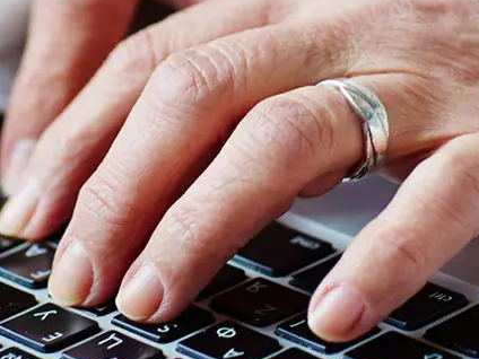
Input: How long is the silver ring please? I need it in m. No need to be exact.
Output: 0.02 m
